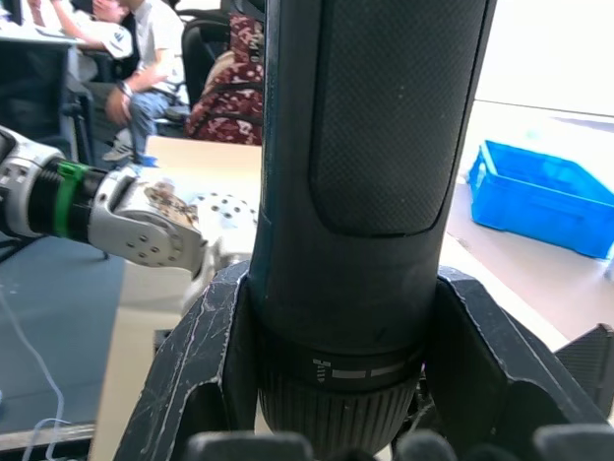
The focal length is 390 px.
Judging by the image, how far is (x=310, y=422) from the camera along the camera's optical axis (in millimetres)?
80

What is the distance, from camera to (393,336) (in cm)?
7.0

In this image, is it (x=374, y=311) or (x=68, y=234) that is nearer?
(x=374, y=311)

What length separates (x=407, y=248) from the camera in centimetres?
6.4

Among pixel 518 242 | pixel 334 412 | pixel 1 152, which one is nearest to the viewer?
pixel 334 412

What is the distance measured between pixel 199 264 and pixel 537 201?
0.475 metres

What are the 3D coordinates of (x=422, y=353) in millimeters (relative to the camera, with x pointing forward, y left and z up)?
(80, -24, -25)

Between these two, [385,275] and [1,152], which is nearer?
[385,275]

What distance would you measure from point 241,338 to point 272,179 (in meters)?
0.028

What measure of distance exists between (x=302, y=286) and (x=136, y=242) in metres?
0.232

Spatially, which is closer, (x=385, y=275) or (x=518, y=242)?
(x=385, y=275)

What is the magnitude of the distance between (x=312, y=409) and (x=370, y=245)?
3.8 centimetres

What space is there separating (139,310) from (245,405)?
259 millimetres

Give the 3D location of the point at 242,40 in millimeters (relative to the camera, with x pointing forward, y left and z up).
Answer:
(913, 153, 450)

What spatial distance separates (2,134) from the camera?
0.824ft

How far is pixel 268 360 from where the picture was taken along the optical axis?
7.7 centimetres

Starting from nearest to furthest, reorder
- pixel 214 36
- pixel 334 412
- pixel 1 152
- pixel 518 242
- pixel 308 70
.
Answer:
pixel 308 70, pixel 334 412, pixel 1 152, pixel 518 242, pixel 214 36

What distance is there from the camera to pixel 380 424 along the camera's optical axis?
0.082 meters

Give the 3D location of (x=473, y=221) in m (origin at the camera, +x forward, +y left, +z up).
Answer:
(0.578, -0.251, 0.014)

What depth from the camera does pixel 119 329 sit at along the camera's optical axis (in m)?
0.274

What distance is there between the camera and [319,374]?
0.238 ft

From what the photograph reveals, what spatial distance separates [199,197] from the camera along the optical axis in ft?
0.959

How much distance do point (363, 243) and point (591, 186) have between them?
2.191 feet
